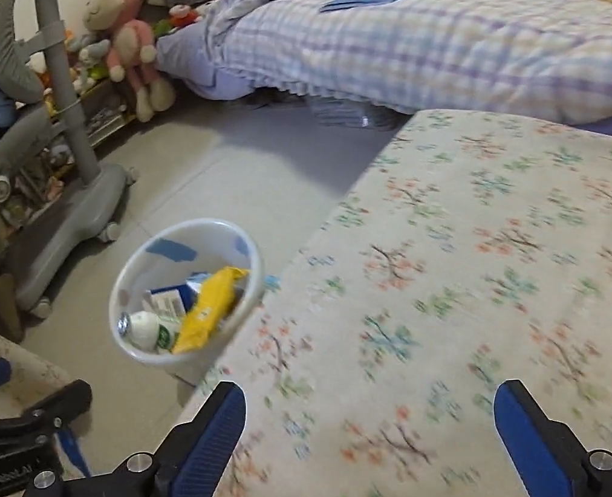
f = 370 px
Give me the range from the camera to the spot at pixel (367, 84). The spot at pixel (367, 84) sits about 25.4 inches away.
Would you say the spot at pixel (370, 333) is behind the spot at pixel (233, 408), depth-wise, from the camera's view? Answer yes or no. yes
What's the camera's distance to the spot at pixel (150, 404)? Its depth is about 25.2 inches.
